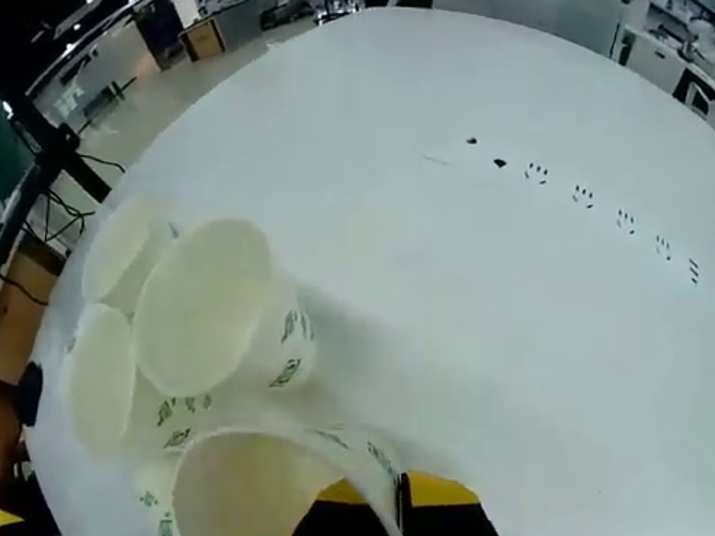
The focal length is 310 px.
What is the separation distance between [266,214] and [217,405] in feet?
0.489

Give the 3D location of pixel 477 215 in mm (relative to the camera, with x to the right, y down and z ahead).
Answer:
(83, -39, 202)

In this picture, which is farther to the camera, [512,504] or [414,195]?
[414,195]

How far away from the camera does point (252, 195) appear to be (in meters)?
0.257

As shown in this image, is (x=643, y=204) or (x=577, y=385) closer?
(x=577, y=385)

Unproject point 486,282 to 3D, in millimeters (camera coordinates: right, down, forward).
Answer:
(78, 7, 176)

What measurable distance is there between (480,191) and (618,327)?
140 mm

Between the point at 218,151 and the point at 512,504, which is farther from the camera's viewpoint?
the point at 218,151

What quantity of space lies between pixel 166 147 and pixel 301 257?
0.356 meters

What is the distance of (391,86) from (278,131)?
0.139 m

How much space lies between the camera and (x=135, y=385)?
9.4 cm

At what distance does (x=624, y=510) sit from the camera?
3.28 inches

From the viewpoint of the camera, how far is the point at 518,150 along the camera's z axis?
0.232 m

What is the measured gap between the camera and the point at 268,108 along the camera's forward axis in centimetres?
34.4

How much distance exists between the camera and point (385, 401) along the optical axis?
15.3 cm

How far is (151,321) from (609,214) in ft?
1.015

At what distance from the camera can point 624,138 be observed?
0.766ft

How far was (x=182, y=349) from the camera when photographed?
0.101 metres

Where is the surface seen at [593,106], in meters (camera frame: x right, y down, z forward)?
(0.288, -0.232, 0.269)

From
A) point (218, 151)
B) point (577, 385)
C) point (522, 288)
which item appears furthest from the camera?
point (218, 151)

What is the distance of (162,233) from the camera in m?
0.145

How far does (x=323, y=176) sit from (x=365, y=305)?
124 millimetres

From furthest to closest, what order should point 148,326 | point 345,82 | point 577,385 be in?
point 345,82 → point 577,385 → point 148,326
